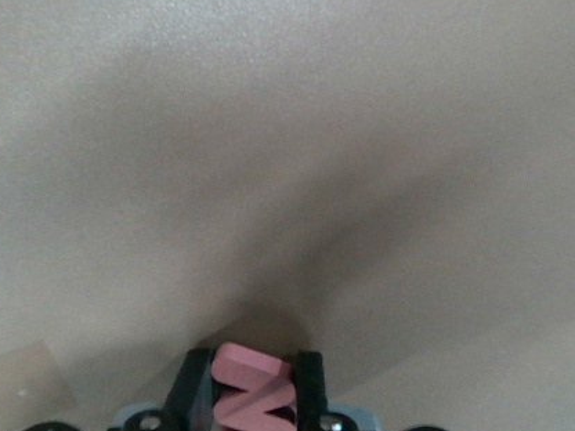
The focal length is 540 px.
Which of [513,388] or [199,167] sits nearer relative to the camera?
[199,167]

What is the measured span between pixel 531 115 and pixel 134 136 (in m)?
0.11

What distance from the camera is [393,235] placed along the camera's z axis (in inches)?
5.99

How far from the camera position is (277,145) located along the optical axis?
144 millimetres

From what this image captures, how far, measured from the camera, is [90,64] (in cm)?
13.7

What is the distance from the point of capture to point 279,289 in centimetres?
15.5

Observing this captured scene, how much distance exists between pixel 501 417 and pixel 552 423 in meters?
0.02

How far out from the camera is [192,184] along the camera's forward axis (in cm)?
14.6

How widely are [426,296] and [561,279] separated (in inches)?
1.60

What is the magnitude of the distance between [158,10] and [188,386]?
0.10 meters

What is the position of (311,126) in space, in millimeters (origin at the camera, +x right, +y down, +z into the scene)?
(6, -24, 143)

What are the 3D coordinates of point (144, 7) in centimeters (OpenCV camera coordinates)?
(-3.7, -5.3, 13.4)

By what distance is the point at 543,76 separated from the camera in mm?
142

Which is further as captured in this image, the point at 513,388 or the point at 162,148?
the point at 513,388

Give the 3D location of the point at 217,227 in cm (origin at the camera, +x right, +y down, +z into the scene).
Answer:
(-1.9, 0.3, 15.0)

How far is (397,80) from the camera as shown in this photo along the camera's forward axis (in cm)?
14.1

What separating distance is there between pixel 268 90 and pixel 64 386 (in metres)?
0.11

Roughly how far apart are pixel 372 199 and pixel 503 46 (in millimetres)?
54

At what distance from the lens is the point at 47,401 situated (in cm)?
16.2

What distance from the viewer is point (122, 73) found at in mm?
138
